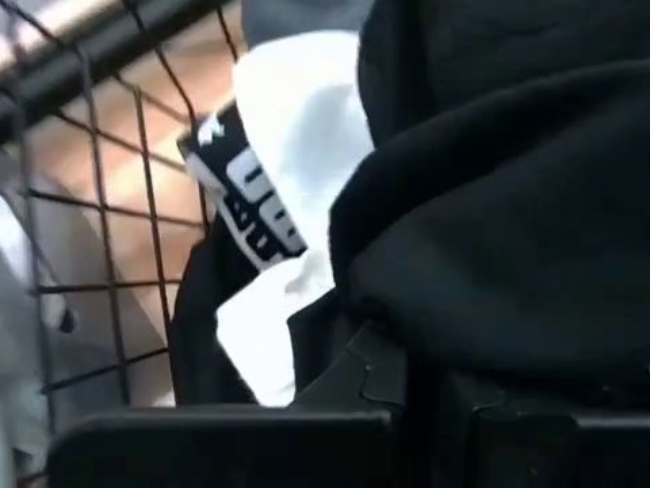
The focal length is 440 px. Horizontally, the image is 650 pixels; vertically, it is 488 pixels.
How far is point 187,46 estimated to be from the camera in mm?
212

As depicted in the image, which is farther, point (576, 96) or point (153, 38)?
point (153, 38)

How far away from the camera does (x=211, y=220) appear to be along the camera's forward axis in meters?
0.20

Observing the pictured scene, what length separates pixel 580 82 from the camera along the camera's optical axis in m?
0.09

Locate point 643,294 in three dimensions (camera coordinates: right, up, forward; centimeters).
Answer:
(5.9, -0.9, 7.5)

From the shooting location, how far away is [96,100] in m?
0.21

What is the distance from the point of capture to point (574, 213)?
0.267 ft

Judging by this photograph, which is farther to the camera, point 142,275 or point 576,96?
point 142,275

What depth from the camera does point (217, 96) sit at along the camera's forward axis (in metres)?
0.21

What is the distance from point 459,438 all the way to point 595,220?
0.05 metres

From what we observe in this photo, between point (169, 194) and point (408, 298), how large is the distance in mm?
155

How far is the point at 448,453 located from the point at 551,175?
0.184 feet

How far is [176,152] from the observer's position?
21.0 cm

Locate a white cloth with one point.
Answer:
(286,124)

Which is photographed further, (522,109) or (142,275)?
(142,275)

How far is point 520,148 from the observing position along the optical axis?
93 millimetres

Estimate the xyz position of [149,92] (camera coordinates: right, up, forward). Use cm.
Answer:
(-8.0, 7.0, 21.1)

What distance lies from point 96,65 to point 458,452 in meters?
0.22
